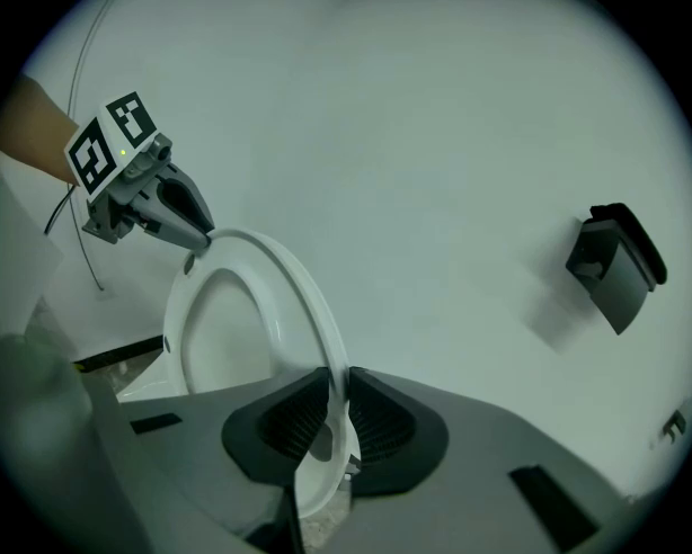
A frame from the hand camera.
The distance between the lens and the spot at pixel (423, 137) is 287 mm.
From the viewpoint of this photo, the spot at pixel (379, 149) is 297 mm away.
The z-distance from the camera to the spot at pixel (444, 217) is 274 mm.
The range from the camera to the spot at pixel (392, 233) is 287 mm.
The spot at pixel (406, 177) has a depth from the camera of 287 mm.
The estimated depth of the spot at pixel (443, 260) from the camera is 271 mm.
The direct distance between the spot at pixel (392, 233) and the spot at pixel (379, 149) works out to 184 mm.
